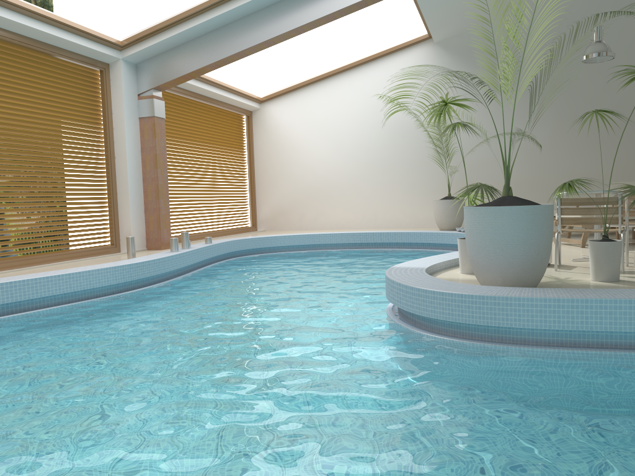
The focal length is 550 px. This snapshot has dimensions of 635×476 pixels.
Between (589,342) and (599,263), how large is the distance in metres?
1.16

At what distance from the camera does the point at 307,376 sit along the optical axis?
3121 millimetres

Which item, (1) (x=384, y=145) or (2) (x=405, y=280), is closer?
(2) (x=405, y=280)

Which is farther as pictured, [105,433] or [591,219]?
[591,219]

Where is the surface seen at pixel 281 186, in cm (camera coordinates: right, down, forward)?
(-89, -127, 1369)

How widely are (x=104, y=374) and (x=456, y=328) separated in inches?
91.6

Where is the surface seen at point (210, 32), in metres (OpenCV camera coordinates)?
(-1.66, -3.19, 8.54)

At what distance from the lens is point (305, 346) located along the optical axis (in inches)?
148

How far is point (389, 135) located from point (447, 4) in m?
3.34

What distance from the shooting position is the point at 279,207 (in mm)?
13751

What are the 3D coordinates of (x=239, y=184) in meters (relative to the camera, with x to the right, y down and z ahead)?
(-1.92, -1.32, 13.56)

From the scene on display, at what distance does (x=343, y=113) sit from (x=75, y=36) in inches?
263

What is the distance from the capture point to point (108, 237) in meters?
9.01

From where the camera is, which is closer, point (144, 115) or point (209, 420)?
point (209, 420)

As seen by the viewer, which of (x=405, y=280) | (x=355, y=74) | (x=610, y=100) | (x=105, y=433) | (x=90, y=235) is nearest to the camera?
(x=105, y=433)

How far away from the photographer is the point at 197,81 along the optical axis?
1085cm

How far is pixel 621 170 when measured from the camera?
37.2 ft

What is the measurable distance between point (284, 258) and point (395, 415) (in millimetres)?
7081

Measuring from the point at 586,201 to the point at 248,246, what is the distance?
639 centimetres

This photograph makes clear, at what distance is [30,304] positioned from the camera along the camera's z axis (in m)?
5.47

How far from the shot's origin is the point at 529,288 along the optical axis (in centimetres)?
378

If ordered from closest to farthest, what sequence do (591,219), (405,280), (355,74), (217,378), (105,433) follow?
(105,433)
(217,378)
(405,280)
(591,219)
(355,74)

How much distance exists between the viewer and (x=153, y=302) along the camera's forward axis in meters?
5.71
